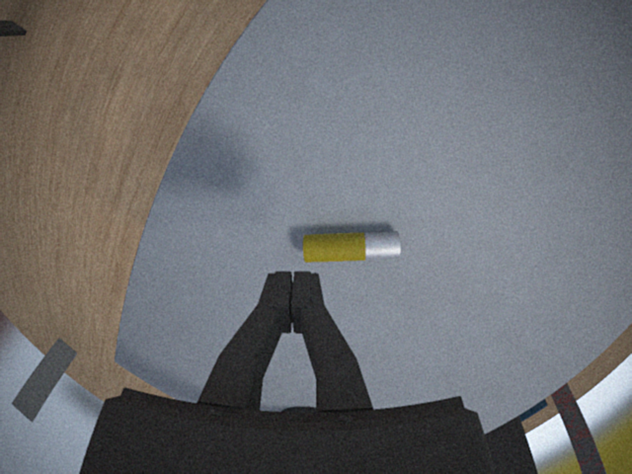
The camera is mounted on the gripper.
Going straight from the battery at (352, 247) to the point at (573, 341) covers 40.5 cm.
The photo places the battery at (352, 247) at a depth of 19.2 cm.
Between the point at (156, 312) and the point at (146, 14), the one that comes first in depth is the point at (156, 312).
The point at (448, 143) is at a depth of 17.0 cm.
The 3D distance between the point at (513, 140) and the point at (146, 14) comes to 126.6 cm.
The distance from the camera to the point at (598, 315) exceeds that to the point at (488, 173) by 6.7 cm.
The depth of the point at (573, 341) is 26.8 cm.
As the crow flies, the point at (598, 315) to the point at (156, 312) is 61.0 cm.
